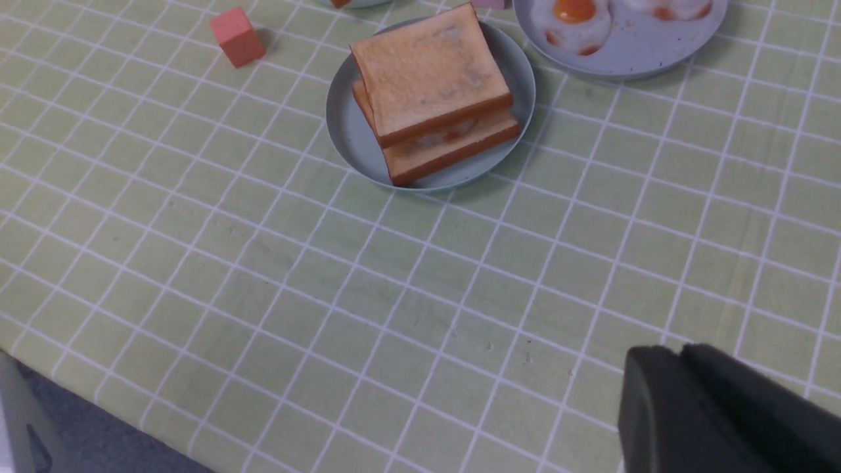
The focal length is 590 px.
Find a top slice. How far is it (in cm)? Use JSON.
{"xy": [433, 79], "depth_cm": 49.9}
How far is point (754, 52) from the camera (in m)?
0.518
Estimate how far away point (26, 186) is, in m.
0.583
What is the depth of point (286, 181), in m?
0.538
